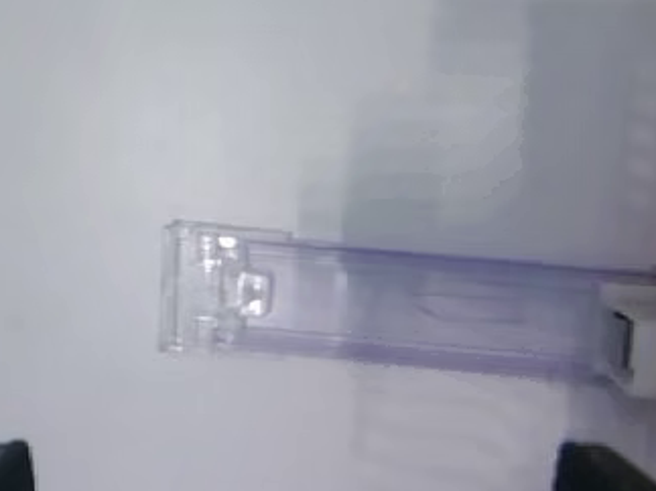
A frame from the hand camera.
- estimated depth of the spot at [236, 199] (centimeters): 30
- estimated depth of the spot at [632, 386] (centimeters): 26
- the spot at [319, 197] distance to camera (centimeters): 30
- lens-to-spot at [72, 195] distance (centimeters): 30
